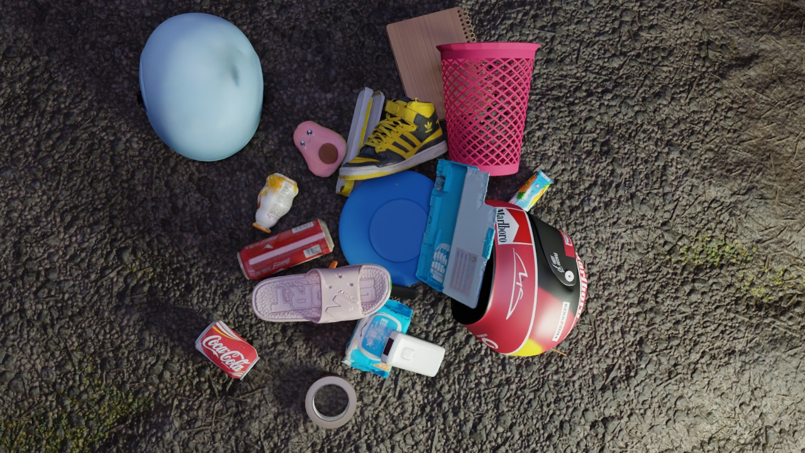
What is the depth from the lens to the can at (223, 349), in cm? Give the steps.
Edge pixels: (203, 330), (250, 369)
Physical span across the view ~ 11.0 cm
Span in the image = sqrt((250 - 203)**2 + (369 - 330)**2) = 61 px
Focal length ~ 580 px
Depth = focal length * physical span / span in the image = 580 * 11.0 / 61 = 104.6 cm
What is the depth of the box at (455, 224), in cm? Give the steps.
Edge pixels: (472, 166), (447, 295)
Physical span across the view ~ 22.7 cm
Span in the image = sqrt((472 - 447)**2 + (295 - 166)**2) = 131 px
Depth = focal length * physical span / span in the image = 580 * 22.7 / 131 = 100.5 cm
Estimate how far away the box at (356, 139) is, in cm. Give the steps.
Edge pixels: (373, 90), (347, 196)
Physical span across the view ~ 20.7 cm
Span in the image = sqrt((373 - 347)**2 + (196 - 90)**2) = 109 px
Depth = focal length * physical span / span in the image = 580 * 20.7 / 109 = 110.1 cm
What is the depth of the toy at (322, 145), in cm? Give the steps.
Edge pixels: (293, 135), (342, 160)
Physical span across the view ~ 10.5 cm
Span in the image = sqrt((342 - 293)**2 + (160 - 135)**2) = 55 px
Depth = focal length * physical span / span in the image = 580 * 10.5 / 55 = 110.7 cm
